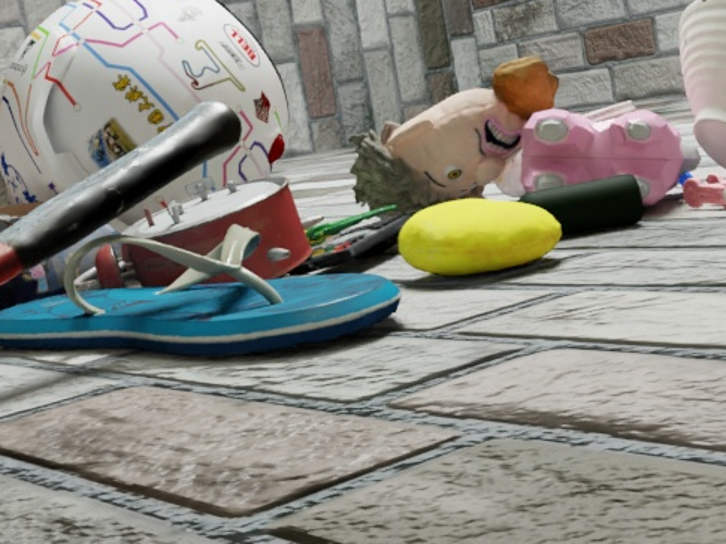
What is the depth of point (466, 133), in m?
0.975
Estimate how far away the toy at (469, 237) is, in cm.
77.8
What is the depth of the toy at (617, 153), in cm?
98.1
